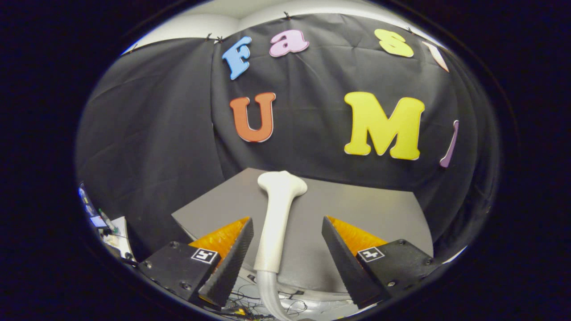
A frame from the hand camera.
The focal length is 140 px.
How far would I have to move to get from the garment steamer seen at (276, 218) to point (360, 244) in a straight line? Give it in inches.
5.7 in.

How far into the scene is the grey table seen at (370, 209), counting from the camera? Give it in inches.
10.3 in.

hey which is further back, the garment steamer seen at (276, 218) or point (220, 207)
Point (220, 207).

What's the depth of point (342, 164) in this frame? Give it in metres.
0.627 m.

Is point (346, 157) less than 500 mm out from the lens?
No.

